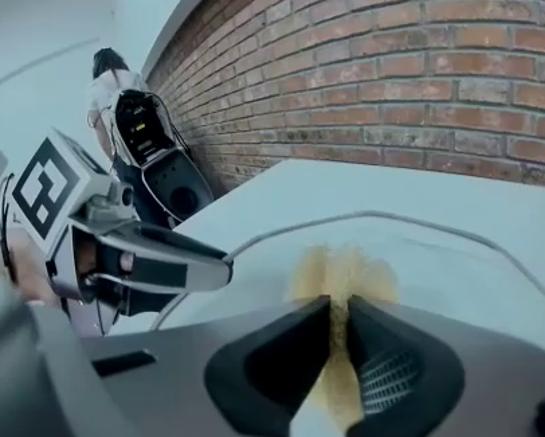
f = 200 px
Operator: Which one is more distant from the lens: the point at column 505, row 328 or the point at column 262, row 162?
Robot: the point at column 262, row 162
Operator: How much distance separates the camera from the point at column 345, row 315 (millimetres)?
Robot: 104 mm
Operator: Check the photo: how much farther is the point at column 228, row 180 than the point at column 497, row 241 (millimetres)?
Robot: 1214 mm
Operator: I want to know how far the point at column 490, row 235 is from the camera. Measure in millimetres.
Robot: 169 mm
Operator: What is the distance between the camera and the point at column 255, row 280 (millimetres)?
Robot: 282 mm
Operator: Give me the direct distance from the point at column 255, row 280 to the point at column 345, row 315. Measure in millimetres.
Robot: 190 mm
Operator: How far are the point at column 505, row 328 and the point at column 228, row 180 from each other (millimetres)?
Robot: 1415 mm
